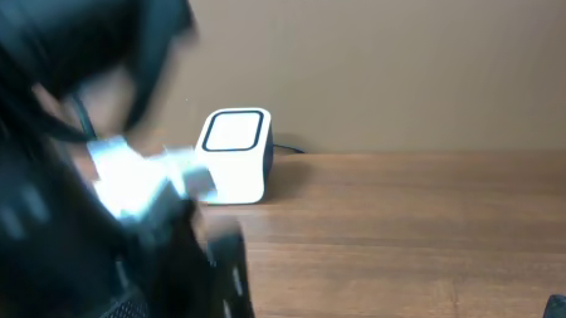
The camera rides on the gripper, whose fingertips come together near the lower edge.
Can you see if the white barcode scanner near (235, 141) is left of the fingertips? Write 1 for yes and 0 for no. 1
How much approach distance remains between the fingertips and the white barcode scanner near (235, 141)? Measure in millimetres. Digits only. 408
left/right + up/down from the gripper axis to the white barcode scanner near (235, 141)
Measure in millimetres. 140 to the left, then 116 down
